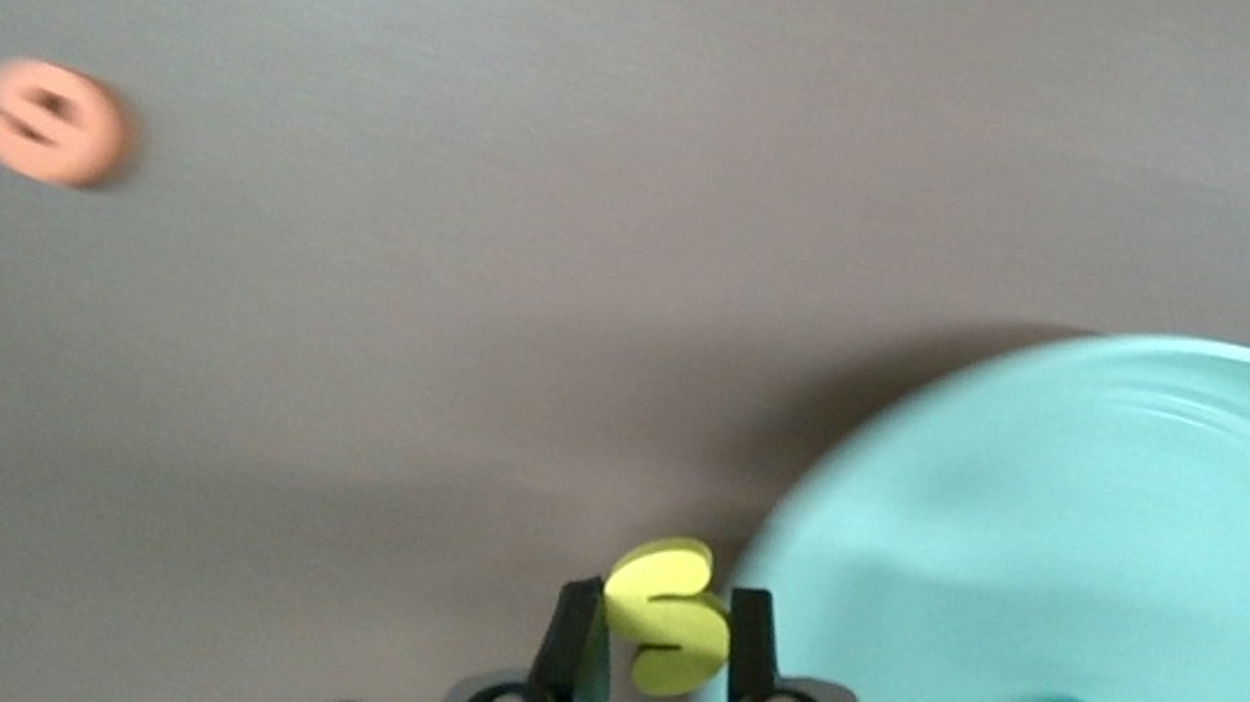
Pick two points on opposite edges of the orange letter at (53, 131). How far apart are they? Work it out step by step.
Actual size ≈ 2.6 cm
Endpoints: (41, 182), (69, 69)
Size in pixels = √((69 - 41)² + (182 - 69)²) = 116 px
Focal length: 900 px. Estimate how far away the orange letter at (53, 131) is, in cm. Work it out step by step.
Depth = focal length · actual size / size in pixels = 900 · 2.6 / 116 = 20.2 cm
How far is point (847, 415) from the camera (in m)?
0.222
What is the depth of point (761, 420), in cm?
22.1
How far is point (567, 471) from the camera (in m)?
0.221
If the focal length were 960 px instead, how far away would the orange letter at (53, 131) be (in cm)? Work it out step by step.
Depth = focal length · actual size / size in pixels = 960 · 2.6 / 116 = 21.5 cm
